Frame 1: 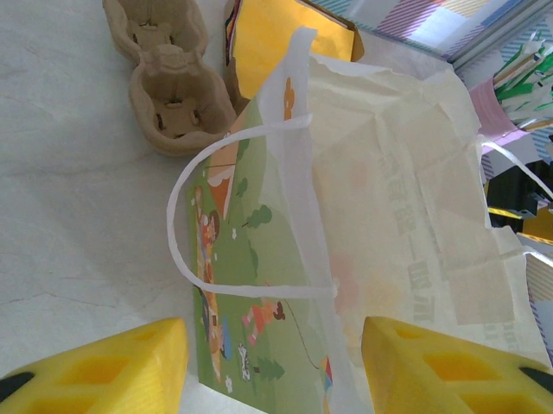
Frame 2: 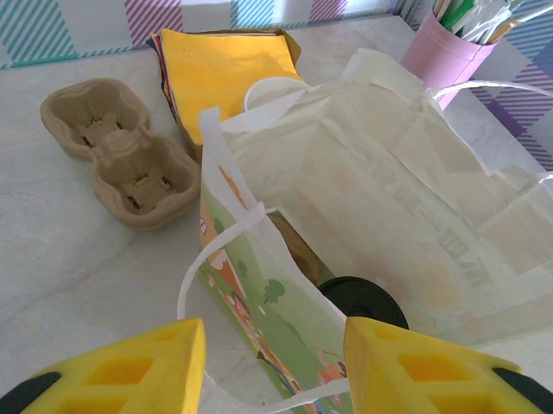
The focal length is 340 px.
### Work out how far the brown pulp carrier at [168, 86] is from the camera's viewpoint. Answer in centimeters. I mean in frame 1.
37.9

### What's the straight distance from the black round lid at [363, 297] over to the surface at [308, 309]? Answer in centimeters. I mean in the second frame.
11.5

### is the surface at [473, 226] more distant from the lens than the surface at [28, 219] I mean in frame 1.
no

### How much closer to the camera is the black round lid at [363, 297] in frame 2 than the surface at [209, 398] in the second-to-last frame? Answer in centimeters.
6.3

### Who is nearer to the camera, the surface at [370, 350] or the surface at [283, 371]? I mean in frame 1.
surface at [370, 350]

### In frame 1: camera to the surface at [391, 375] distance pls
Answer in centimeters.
7.3

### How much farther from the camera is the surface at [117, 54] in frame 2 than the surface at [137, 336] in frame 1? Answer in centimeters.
46.4

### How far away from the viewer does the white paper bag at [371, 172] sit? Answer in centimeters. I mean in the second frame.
26.8

